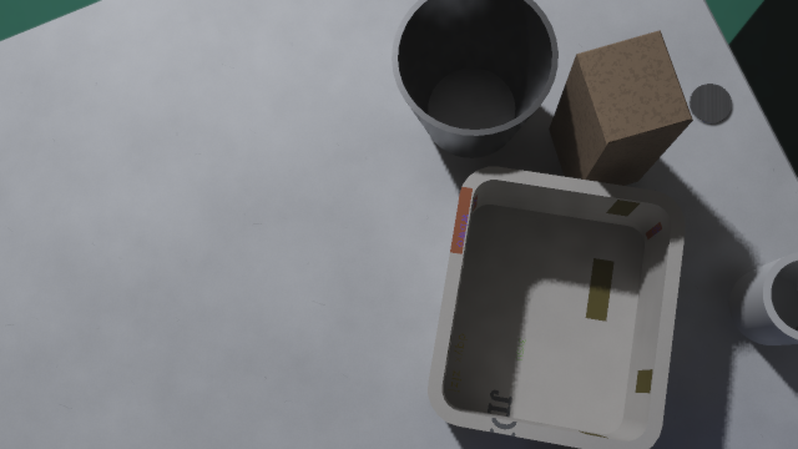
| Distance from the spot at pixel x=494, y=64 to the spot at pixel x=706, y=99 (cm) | 12 |
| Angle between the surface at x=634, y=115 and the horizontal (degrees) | 0 |
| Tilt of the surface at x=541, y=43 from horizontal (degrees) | 82 |
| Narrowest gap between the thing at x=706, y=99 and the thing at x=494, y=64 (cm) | 10 |
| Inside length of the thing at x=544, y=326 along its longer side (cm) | 11 |
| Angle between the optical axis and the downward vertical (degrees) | 11 |
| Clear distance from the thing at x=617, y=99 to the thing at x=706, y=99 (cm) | 4 |
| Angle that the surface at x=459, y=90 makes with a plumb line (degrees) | 90 |
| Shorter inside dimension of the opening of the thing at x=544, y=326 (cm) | 10 |
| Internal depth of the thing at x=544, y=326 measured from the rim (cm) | 6 |
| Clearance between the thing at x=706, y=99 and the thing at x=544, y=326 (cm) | 7 |
